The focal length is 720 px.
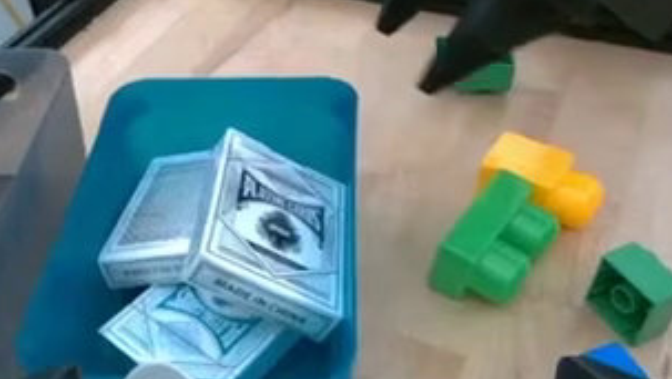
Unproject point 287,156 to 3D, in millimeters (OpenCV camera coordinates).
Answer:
(-27, -17, 388)

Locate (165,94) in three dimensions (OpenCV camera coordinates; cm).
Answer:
(-9.1, -5.0, 38.0)

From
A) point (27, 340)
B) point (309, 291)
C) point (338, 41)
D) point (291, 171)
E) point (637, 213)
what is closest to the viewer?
point (27, 340)

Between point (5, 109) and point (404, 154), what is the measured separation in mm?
233

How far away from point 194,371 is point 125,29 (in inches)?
13.18

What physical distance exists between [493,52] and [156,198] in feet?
0.581

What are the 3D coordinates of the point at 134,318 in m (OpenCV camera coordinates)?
(-0.092, 0.058, 0.315)

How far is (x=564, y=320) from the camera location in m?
0.346

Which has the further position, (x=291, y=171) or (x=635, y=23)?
(x=291, y=171)

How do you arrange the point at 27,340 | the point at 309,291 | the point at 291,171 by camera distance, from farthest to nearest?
the point at 291,171
the point at 309,291
the point at 27,340

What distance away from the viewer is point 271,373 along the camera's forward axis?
1.035 ft

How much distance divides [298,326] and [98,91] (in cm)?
27.1

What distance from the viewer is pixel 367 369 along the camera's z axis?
32.4 cm

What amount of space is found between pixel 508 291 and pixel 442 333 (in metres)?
0.036

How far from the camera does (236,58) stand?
513mm

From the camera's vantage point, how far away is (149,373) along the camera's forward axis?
0.232m

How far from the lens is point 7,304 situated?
28.6cm

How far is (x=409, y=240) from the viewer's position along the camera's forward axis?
0.383 metres

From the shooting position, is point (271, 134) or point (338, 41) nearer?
point (271, 134)

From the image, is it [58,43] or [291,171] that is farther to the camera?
[58,43]

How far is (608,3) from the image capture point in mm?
286

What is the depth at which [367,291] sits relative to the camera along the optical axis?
357mm

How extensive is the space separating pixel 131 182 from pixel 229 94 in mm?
69
